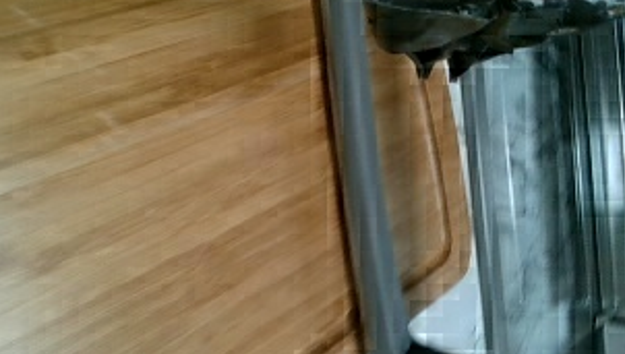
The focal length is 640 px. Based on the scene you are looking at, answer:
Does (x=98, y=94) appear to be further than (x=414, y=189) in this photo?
No

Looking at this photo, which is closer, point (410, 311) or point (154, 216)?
point (154, 216)

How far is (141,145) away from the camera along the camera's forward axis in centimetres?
23.2

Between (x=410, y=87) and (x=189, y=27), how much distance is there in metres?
0.12

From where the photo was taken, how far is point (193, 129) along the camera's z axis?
9.60 inches

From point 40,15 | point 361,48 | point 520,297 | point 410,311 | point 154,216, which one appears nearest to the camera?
point 40,15

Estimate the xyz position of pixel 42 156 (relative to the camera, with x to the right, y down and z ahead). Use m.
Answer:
(-0.088, -0.007, 0.212)

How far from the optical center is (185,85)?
9.54 inches

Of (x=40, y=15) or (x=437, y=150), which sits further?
(x=437, y=150)

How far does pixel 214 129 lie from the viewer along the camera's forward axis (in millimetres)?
249

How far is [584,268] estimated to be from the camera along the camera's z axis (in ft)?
1.32

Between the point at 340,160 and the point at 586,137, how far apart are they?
0.20 meters

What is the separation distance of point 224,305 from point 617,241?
0.858 feet

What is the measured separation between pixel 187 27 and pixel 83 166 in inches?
2.58

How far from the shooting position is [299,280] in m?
0.27

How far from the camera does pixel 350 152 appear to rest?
27.4cm

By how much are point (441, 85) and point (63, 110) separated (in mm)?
188

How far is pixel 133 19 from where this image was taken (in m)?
0.23

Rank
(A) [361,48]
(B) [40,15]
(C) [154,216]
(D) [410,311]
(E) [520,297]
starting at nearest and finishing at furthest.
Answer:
(B) [40,15] → (C) [154,216] → (A) [361,48] → (D) [410,311] → (E) [520,297]

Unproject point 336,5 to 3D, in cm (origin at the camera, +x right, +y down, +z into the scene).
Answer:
(1.0, -7.4, 27.3)

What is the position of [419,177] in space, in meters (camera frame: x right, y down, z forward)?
(0.053, 0.000, 0.316)

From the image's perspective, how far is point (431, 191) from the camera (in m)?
0.32
